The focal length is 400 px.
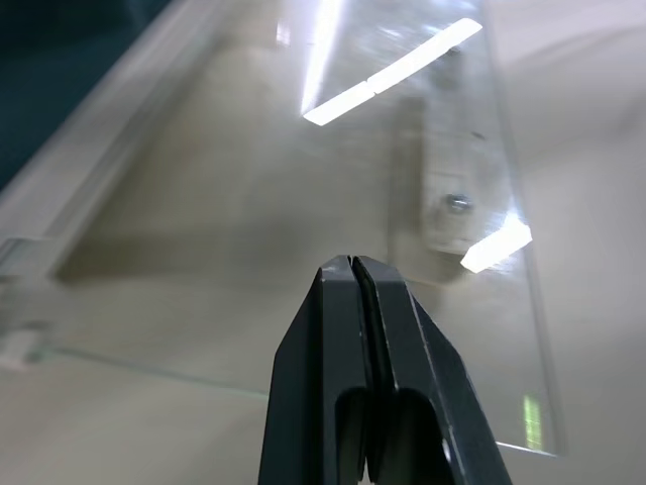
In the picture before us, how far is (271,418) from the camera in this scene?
0.198ft

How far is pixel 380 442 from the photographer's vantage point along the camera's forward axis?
0.063 meters

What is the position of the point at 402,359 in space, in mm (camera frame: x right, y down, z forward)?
(12, 18, 62)

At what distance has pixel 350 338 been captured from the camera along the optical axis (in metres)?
0.063

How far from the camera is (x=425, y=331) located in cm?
6.9

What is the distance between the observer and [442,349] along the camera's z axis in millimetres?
67

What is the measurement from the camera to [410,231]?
14.4 centimetres

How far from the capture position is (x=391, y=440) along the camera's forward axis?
62 millimetres

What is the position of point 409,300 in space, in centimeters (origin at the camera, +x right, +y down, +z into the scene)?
(1.6, 1.0, 7.4)

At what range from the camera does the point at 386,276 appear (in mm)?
79

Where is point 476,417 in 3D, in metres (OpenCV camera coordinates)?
(0.023, 0.026, 0.058)

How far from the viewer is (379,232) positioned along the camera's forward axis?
0.143 m
